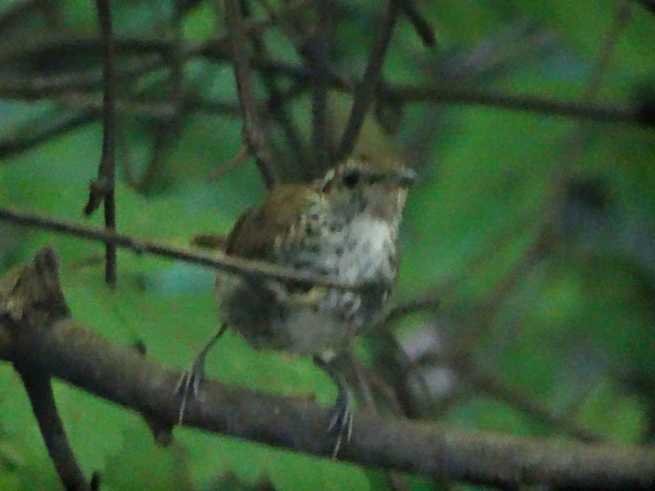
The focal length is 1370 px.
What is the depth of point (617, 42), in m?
0.49
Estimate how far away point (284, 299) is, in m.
0.44
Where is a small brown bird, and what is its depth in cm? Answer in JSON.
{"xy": [317, 246], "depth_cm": 44.4}
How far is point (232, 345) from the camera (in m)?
0.47
